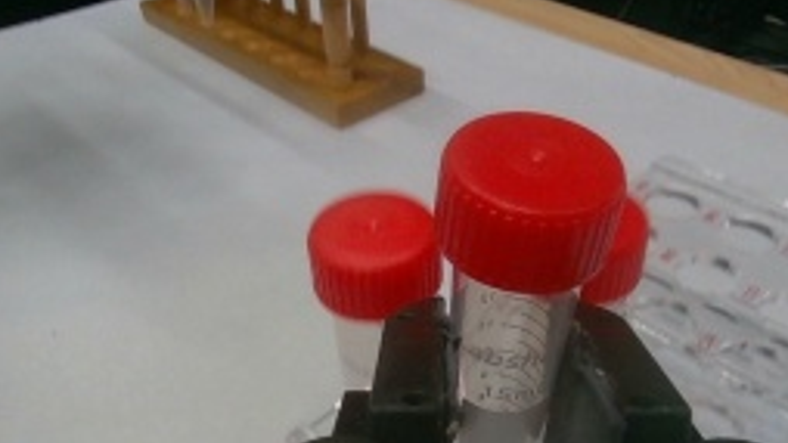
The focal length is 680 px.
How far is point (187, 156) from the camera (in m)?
0.37
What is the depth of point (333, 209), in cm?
10.8
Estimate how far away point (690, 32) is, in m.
1.70
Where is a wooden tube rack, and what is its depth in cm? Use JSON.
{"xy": [286, 32], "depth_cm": 45.1}
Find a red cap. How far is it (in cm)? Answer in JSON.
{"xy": [532, 175], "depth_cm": 5.9}
